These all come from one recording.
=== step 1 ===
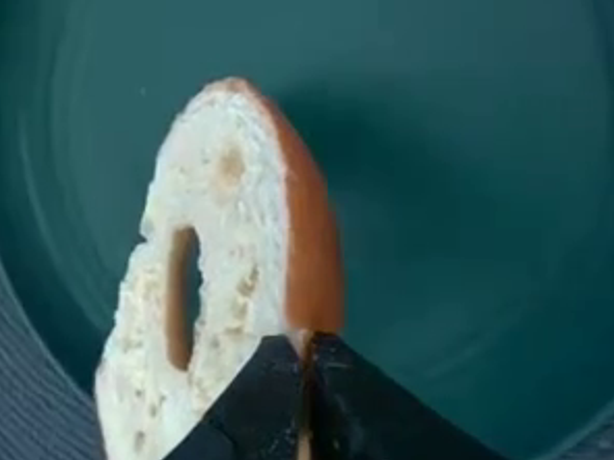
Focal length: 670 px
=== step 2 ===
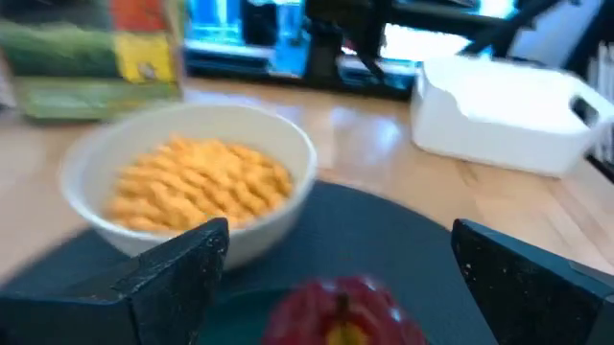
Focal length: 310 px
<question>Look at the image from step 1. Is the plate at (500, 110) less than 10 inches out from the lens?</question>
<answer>yep</answer>
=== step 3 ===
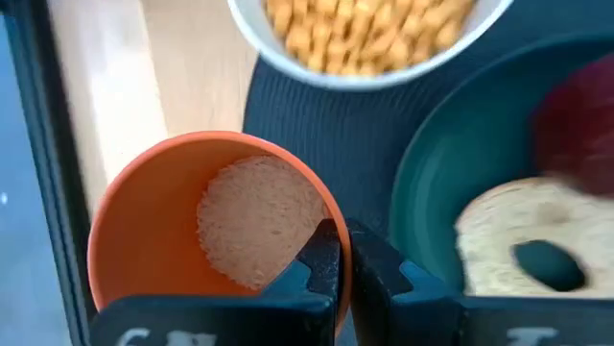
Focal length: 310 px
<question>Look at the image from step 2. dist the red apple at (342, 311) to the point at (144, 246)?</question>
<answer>4.0 inches</answer>
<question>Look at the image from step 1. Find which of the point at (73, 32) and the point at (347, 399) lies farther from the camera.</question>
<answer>the point at (73, 32)</answer>
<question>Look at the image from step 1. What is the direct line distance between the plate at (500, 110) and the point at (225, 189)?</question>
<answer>2.7 inches</answer>
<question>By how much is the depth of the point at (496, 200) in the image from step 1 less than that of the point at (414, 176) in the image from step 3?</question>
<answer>1.0 inches</answer>
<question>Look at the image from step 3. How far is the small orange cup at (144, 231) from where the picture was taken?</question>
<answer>4.3 inches</answer>
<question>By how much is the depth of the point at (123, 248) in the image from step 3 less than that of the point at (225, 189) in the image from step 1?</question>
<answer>1.5 inches</answer>
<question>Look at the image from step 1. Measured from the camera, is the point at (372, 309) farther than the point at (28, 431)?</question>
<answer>nope</answer>
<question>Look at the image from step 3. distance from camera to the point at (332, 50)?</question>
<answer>7.1 inches</answer>
